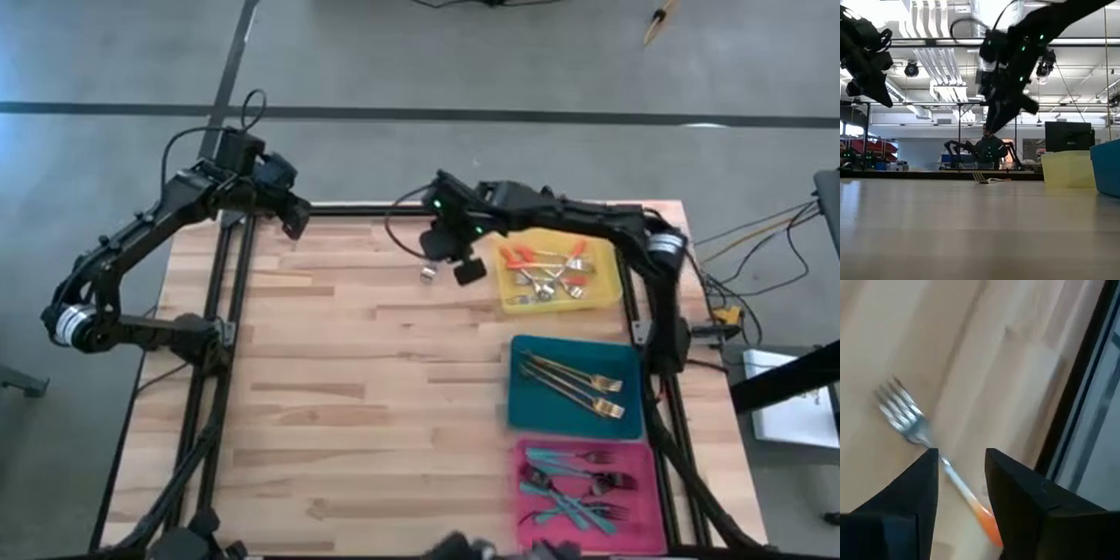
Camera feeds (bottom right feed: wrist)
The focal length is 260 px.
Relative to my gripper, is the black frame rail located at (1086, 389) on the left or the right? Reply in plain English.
The side of the gripper that the black frame rail located at (1086, 389) is on is the right.

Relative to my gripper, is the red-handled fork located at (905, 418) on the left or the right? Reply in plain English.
The side of the gripper that the red-handled fork located at (905, 418) is on is the left.

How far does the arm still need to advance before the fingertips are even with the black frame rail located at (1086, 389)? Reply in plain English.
The forward distance from the fingertips along the approach axis to the black frame rail located at (1086, 389) is 193 millimeters.

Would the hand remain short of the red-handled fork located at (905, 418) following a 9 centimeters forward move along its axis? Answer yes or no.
yes

